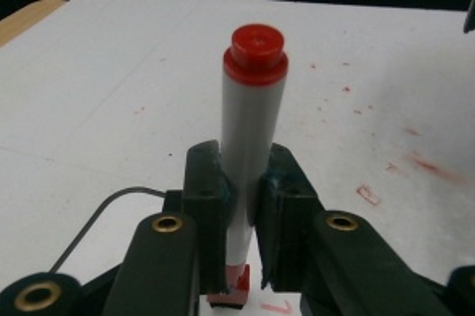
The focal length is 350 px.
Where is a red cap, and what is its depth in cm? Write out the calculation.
Location: (256, 60)
Endpoints: (256, 25), (256, 85)
Size in pixels = 85 - 25 = 60 px
Physical size: about 1.2 cm
Depth = focal length * physical size / size in pixels = 350 * 1.2 / 60 = 7.0 cm
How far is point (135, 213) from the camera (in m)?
0.188
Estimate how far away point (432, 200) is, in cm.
18.6
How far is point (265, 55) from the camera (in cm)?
6.7
